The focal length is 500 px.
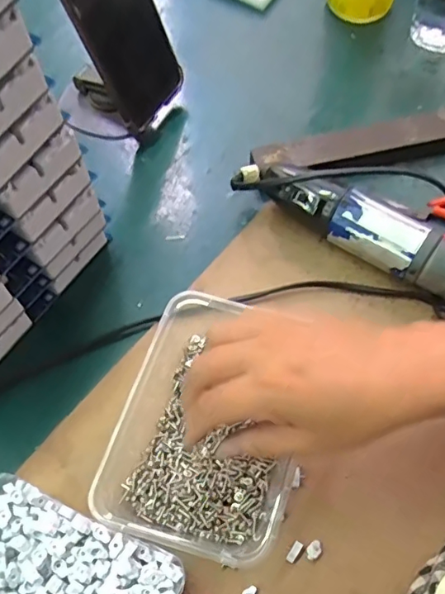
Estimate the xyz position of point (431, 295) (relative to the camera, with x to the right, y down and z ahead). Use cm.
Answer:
(16.0, 0.6, 38.5)

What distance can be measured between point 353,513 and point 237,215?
0.858ft

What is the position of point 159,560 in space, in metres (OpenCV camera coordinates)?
(-0.037, 0.155, 0.261)

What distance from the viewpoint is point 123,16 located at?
18.05 inches

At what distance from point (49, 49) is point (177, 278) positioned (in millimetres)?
239

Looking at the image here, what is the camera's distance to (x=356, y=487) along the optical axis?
314 mm

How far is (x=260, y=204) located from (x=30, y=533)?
30.9cm

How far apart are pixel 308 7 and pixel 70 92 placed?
0.24 metres

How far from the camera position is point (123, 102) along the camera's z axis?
0.47m

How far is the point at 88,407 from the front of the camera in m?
0.36

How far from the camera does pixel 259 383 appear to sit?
0.23 m

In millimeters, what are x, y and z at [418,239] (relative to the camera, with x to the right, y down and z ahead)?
(142, -32, 375)

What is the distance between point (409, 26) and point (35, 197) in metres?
0.40

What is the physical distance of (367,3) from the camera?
55.3cm

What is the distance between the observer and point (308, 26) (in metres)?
0.56

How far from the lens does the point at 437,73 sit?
528 millimetres

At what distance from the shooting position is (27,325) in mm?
385

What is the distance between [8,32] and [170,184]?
0.19 meters
